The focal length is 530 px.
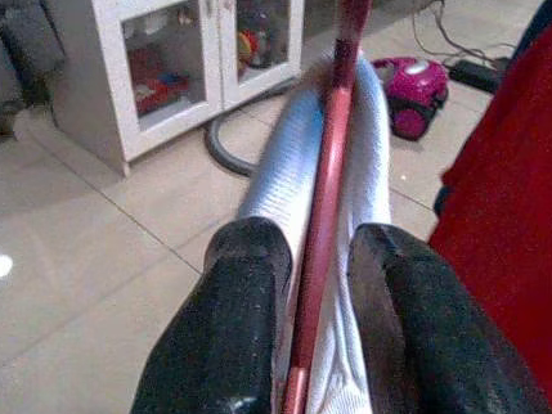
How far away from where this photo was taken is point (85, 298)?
102.2 centimetres

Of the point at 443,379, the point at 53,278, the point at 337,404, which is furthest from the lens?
the point at 53,278

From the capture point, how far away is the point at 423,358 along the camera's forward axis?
64 millimetres

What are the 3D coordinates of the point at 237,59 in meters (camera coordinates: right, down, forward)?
(-0.104, -0.400, 1.423)

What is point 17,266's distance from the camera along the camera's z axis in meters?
1.056

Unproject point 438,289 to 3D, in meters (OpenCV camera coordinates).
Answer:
(0.022, 0.011, 0.072)

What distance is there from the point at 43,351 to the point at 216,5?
2.767 feet

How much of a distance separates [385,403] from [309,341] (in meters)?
0.046

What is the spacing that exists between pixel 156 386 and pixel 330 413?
0.075 metres

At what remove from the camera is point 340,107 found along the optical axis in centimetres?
13.2

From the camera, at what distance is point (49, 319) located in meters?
0.986

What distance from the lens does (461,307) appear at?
0.069m

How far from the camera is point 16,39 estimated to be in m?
1.137

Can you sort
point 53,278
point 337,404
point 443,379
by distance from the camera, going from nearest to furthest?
point 443,379 → point 337,404 → point 53,278

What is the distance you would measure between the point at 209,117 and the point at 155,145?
181mm

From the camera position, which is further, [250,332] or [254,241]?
[254,241]

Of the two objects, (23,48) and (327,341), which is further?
(23,48)

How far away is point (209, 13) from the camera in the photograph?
48.70 inches

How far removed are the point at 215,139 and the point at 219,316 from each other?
4.299 feet

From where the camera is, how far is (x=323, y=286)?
4.80 inches

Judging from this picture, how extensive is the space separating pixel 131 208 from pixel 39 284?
259 mm

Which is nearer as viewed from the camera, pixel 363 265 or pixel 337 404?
pixel 363 265

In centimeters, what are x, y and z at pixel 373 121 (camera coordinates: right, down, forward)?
(2.7, -2.4, 14.5)
